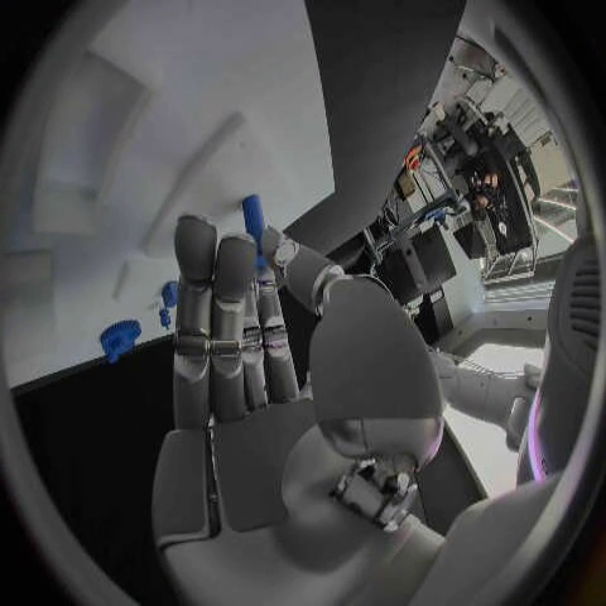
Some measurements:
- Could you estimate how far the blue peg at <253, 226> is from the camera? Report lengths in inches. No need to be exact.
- 5 inches
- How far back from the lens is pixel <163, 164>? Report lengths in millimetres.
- 63 millimetres
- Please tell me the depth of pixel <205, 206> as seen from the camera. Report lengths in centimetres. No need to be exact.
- 11 centimetres
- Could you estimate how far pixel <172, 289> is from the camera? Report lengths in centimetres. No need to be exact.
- 15 centimetres
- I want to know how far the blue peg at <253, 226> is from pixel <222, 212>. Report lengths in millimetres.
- 35 millimetres
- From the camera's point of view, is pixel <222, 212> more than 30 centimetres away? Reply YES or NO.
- NO
